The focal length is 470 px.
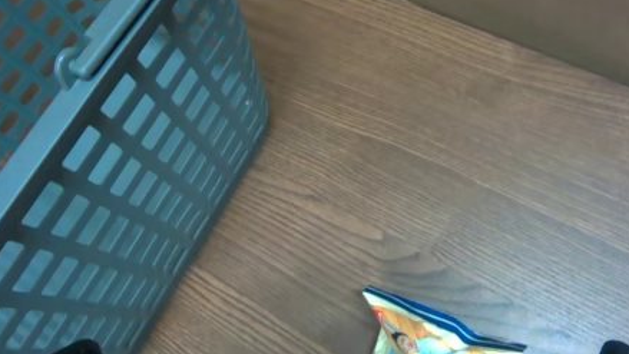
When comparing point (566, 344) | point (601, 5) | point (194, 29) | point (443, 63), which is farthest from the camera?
point (443, 63)

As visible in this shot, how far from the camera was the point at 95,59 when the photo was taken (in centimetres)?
22.7

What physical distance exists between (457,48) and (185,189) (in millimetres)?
332

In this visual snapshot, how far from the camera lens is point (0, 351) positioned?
0.884ft

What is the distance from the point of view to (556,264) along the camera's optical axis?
409 millimetres

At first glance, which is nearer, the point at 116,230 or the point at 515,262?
the point at 116,230

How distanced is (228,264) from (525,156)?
0.315m

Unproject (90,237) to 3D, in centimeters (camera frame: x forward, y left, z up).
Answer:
(29.8, 14.0, -3.8)

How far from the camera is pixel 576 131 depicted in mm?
452

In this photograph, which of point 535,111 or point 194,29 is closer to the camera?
point 194,29

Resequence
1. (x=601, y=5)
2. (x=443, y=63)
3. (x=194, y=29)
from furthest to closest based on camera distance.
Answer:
(x=443, y=63) → (x=601, y=5) → (x=194, y=29)

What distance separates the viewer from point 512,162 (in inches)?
17.84

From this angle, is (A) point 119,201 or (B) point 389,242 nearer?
(A) point 119,201

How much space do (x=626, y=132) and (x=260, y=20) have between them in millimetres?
424

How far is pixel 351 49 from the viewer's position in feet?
1.773

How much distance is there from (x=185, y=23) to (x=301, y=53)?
26.8cm

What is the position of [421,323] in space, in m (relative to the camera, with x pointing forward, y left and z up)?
(0.362, -0.086, -0.117)

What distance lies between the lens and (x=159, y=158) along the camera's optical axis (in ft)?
1.079

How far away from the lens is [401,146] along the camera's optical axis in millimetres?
482

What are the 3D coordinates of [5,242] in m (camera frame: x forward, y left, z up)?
(0.230, 0.149, -0.032)

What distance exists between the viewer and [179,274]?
1.493 ft

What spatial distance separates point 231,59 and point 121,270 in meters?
0.177

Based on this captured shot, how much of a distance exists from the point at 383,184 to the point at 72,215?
0.943ft
